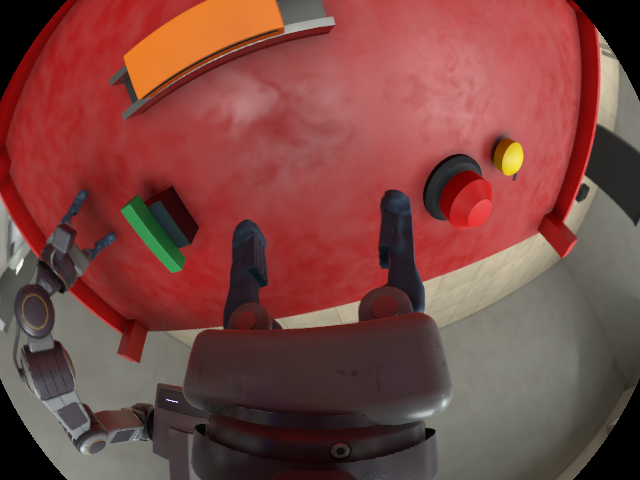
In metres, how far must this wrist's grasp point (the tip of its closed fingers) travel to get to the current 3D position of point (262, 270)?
0.045

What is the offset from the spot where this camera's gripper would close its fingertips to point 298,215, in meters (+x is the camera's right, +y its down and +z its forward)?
(-0.027, -0.019, 0.144)

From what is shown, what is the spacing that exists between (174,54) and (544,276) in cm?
624.6

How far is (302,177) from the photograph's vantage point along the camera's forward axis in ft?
0.761

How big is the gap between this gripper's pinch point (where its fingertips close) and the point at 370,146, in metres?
0.142

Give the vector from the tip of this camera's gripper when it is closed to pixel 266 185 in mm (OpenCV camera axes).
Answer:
(-61, -51, 110)

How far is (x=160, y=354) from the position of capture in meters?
1.930

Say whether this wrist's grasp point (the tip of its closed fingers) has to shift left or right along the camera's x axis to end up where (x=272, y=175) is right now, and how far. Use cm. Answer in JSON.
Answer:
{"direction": "left", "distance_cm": 5.3}

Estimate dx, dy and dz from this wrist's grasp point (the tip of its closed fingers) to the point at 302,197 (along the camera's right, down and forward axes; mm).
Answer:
(-21, -39, 127)

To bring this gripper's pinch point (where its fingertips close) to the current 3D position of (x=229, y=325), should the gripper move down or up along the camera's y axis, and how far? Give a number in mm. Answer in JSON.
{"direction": "down", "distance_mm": 46}

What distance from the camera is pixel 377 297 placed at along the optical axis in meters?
0.067

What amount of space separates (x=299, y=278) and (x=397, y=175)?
224 mm

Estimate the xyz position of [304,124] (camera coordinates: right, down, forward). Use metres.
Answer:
(-0.016, -0.117, 0.191)

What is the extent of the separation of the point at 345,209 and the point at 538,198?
48.7 centimetres

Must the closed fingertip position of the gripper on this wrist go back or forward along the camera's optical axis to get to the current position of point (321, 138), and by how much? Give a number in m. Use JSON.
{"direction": "forward", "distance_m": 0.081}

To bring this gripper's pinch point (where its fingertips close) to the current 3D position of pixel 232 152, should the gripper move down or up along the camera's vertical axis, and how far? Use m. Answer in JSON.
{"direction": "up", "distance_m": 0.082}

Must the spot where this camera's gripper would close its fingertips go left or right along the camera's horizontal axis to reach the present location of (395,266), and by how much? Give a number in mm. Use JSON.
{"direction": "right", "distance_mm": 29}

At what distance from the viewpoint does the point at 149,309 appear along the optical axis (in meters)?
0.383

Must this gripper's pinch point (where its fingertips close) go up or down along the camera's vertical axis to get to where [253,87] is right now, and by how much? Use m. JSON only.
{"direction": "up", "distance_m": 0.134}

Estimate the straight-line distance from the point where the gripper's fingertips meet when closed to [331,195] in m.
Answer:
0.137
